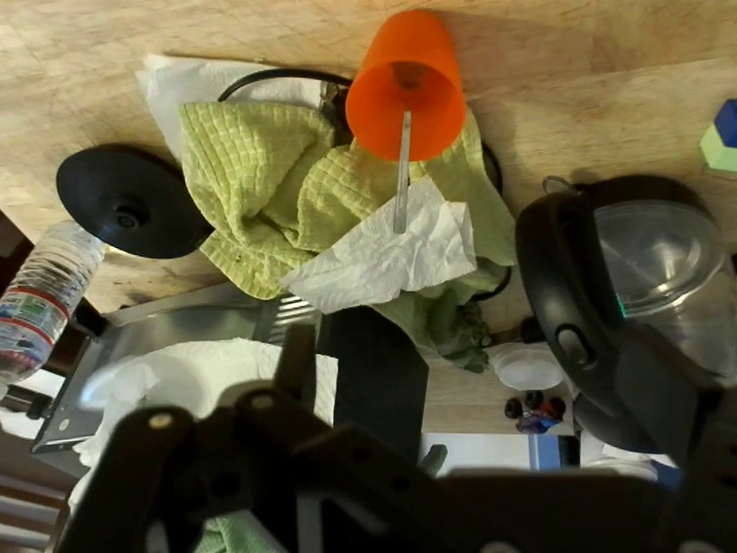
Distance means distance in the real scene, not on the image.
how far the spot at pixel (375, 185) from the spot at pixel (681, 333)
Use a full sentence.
As the crow flies, the spot at pixel (375, 185) to the spot at pixel (681, 333) is 30.6 cm.

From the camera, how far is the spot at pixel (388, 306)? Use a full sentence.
The z-distance from the camera to the spot at pixel (388, 306) is 58.1 cm.

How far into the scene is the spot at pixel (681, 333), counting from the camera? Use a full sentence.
The distance between the lens and the spot at pixel (681, 333) is 50.7 cm.

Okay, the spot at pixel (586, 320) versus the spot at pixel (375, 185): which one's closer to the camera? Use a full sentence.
Looking at the spot at pixel (586, 320) and the spot at pixel (375, 185), the camera sits closer to the spot at pixel (586, 320).

